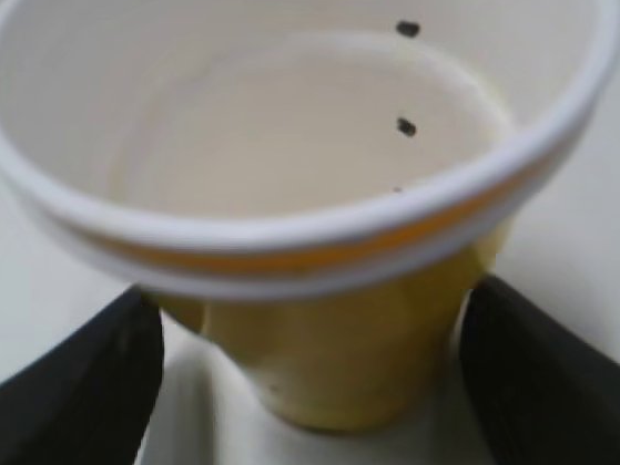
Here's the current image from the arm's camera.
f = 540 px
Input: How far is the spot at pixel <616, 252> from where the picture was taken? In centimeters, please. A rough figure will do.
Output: ~13 cm
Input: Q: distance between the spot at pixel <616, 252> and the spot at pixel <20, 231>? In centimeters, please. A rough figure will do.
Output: ~15 cm
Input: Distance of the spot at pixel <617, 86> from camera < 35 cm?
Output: yes
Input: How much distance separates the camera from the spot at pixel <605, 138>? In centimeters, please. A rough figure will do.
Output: ~14 cm
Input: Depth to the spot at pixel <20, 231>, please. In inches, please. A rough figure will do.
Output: ~6 in
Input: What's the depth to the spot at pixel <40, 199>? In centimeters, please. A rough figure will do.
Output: ~5 cm
